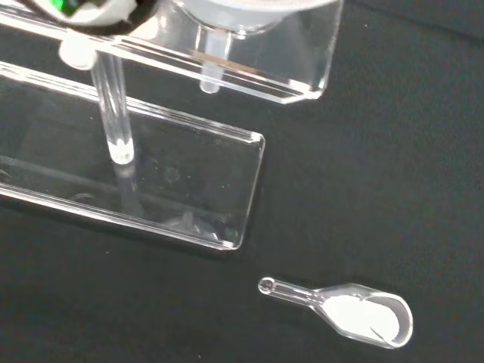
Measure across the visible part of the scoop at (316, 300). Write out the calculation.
Actual size ≈ 10.9 cm
Opposite edges: (258, 284), (413, 328)
Size in the image = sqrt((413 - 258)^2 + (328 - 284)^2) = 161 px
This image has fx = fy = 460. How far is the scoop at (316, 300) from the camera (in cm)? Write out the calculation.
Distance from the camera = focal length * actual size / size in the image = 460 * 10.9 / 161 = 31.1 cm
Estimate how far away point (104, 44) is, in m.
0.170
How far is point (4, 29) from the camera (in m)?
0.368
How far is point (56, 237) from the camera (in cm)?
31.3
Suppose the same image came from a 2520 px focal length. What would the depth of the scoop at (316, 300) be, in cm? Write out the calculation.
Distance from the camera = focal length * actual size / size in the image = 2520 * 10.9 / 161 = 170.6 cm
